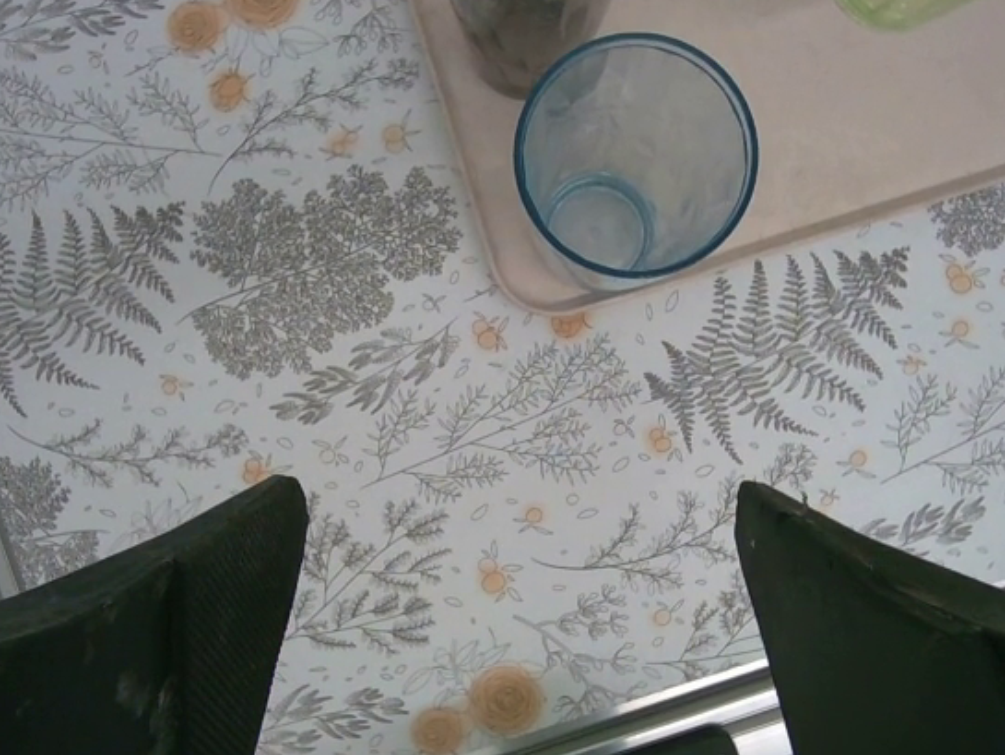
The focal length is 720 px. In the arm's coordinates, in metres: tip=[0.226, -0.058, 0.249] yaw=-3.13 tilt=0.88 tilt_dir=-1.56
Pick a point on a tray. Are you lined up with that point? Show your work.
Tray: pixel (880, 124)
Going straight down, the gripper lands at: (524, 440)
Error right in the image ≈ 0.191 m
Error up in the image ≈ 0.168 m
Image right, in the arm's axes = (cos(yaw), sin(yaw)) = (cos(-3.13), sin(-3.13)) = (-1.000, -0.012)
Image up, in the arm's axes = (-sin(yaw), cos(yaw)) = (0.012, -1.000)
Move = error right * image right + error up * image up = 0.191 * (-1.000, -0.012) + 0.168 * (0.012, -1.000) = (-0.189, -0.170) m
Goal = tip + move = (0.226, -0.058) + (-0.189, -0.170) = (0.037, -0.228) m
Length of the move = sqrt((-0.189)^2 + (-0.170)^2) = 0.254 m
Lined up (within 0.02 m)? 0.254 >= 0.02, so no
